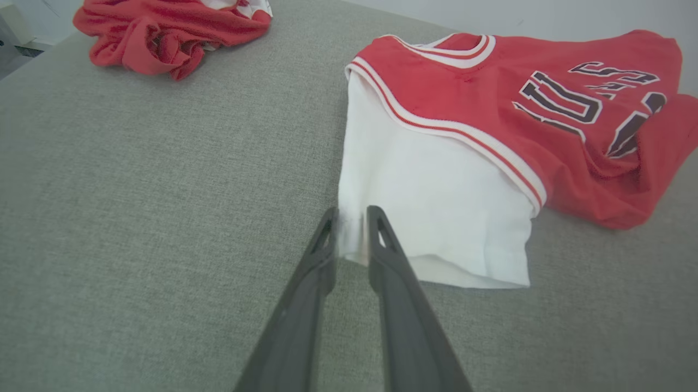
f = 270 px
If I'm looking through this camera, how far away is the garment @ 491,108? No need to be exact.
194 mm

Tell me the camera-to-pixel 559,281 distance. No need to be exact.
168 mm

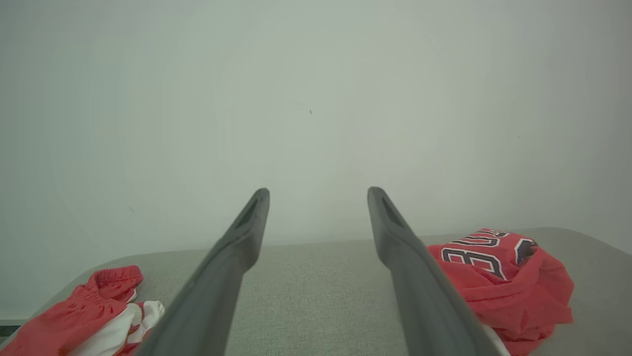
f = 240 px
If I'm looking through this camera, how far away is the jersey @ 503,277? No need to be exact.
236 mm

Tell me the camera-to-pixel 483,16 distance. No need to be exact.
536 mm

